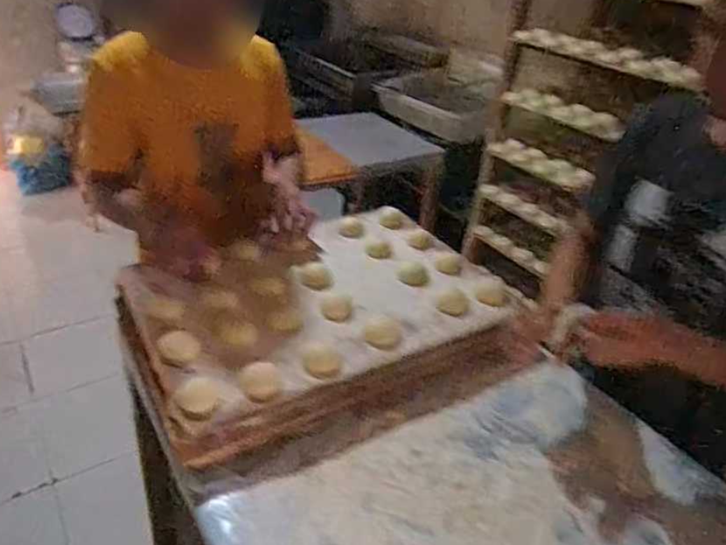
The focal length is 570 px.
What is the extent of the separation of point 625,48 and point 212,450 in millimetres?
1850

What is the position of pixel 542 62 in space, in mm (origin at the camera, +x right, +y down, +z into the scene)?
(670, -785, 2159)

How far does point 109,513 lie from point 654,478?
1392 millimetres

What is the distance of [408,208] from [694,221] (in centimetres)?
178.6

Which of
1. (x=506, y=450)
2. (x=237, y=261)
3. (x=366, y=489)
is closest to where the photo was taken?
(x=366, y=489)

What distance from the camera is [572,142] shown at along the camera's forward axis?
2132 mm

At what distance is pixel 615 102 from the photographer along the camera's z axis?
6.631 feet

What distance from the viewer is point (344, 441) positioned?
78.4cm

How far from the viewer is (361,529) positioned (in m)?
0.679

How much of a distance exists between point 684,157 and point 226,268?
78.5 centimetres

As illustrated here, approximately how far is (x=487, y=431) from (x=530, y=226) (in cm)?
159.5

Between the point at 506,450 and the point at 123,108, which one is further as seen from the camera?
the point at 123,108

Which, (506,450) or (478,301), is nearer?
(506,450)

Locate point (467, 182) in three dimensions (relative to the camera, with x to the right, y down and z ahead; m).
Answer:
(0.443, -0.383, 2.440)

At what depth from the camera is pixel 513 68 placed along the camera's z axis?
87.27 inches

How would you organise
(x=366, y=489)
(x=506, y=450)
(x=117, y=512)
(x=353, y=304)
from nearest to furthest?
(x=366, y=489), (x=506, y=450), (x=353, y=304), (x=117, y=512)

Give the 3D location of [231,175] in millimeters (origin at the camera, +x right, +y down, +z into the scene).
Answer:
(-295, -217, 1261)

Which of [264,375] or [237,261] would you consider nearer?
[264,375]

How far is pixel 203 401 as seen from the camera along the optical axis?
740 mm

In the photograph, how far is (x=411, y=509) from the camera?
2.320 feet

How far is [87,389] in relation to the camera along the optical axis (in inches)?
81.61

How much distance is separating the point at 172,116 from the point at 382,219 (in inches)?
19.27

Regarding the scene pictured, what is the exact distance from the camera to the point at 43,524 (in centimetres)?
150.1
